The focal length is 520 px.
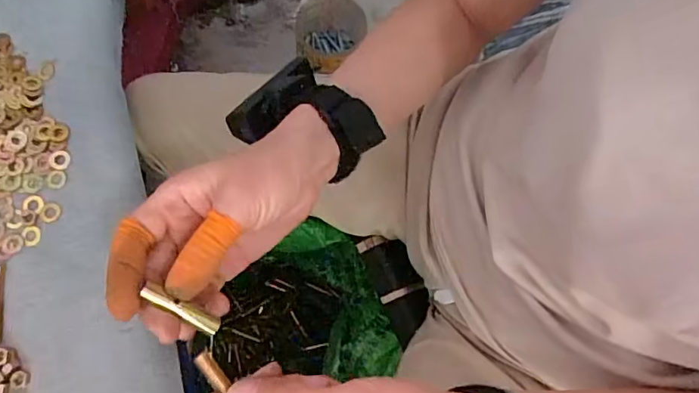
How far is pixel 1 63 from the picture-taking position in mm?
425

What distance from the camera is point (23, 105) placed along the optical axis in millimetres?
415

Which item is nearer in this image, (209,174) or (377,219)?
(209,174)

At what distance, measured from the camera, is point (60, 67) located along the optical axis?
43.4 cm

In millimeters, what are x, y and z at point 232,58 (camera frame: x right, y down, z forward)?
(-216, -255, 933)

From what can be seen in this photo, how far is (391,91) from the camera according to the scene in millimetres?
390

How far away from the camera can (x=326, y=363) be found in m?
0.586

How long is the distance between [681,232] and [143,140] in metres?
0.429

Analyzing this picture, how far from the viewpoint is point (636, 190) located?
0.250 metres

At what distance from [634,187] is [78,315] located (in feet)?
1.211

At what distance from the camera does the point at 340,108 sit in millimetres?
316

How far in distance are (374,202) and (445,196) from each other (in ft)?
0.268

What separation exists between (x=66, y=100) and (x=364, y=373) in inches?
15.91

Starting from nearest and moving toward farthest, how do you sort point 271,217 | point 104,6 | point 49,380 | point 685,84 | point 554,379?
point 685,84, point 271,217, point 49,380, point 554,379, point 104,6

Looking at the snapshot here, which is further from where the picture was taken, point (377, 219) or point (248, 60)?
point (248, 60)

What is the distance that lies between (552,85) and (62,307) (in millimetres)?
366

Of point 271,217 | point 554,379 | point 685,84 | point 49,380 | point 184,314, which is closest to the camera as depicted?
point 685,84

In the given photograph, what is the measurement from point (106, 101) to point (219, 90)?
4.65 inches

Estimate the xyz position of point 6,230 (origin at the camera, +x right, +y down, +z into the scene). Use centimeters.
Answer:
(-27.3, 2.8, 39.2)

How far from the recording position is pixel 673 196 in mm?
238

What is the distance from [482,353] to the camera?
1.425 feet

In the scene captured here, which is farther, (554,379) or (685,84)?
(554,379)

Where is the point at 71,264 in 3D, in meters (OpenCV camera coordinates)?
(-0.218, 0.053, 0.392)
